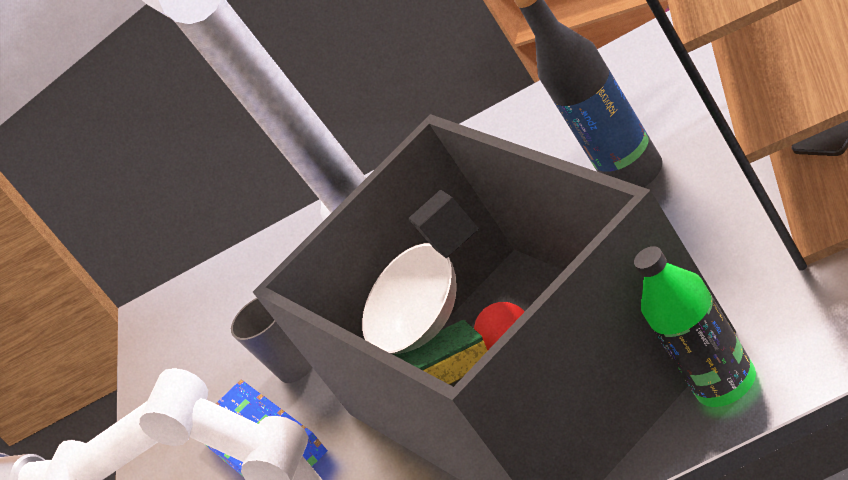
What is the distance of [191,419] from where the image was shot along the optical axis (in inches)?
83.44

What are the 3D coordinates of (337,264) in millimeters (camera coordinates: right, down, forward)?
(-100, 28, 2294)

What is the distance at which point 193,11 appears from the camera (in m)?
2.177

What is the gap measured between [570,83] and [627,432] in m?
0.446

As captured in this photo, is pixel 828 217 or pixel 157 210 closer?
pixel 828 217

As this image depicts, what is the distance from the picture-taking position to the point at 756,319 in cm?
213.3

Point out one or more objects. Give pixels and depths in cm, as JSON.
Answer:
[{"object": "sponge", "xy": [448, 353], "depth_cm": 221.2}, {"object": "cup", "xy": [269, 342], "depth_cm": 242.6}]

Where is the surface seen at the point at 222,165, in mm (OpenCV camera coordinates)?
(-439, -162, 4321)

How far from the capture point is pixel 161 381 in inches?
84.09

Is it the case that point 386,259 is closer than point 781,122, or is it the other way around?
point 781,122

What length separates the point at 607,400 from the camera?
2.052m

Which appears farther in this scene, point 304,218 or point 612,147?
point 304,218

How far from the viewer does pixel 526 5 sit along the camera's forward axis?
7.425ft

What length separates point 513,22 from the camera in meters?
3.705

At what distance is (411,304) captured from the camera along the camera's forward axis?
7.552 ft

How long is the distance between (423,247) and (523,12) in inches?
11.54

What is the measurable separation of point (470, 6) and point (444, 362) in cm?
215.2

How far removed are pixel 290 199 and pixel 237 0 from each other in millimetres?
955
